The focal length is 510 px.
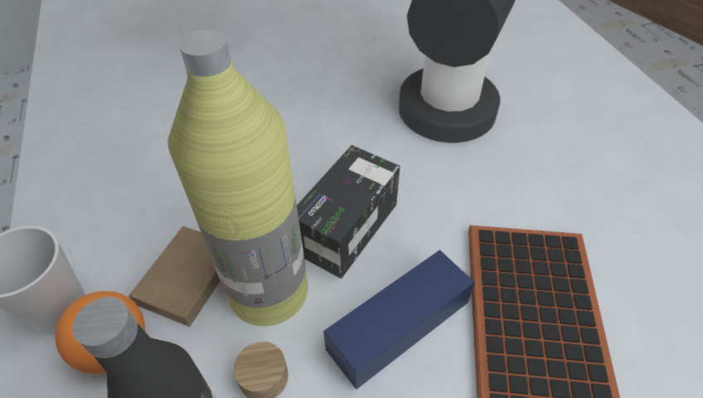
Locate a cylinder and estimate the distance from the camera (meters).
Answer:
[261,371], 0.472 meters

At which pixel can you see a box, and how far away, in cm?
[178, 279], 54.6 cm

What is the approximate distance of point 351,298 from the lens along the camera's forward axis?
553mm

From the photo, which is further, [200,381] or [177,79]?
[177,79]

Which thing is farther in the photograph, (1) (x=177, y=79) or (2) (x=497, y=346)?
(1) (x=177, y=79)

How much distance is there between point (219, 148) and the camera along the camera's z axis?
1.142ft

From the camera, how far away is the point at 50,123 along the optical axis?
2.442ft

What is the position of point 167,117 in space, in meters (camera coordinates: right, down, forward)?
(-0.273, -0.121, 0.751)

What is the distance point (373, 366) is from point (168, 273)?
24.5cm

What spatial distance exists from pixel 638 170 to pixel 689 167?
69 millimetres

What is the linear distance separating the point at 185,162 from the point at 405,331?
0.26m

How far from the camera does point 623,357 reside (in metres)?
0.51

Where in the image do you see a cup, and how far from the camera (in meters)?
(26, 266), 0.521 meters

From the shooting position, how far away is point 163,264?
0.56 m

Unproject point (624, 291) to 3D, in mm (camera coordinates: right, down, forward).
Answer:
(300, 102, 555)

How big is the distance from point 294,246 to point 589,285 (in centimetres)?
32.1

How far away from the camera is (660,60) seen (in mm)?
2397

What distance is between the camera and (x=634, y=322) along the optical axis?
531 millimetres

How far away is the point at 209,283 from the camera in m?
0.55

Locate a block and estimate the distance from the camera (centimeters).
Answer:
(397,317), 48.9 centimeters
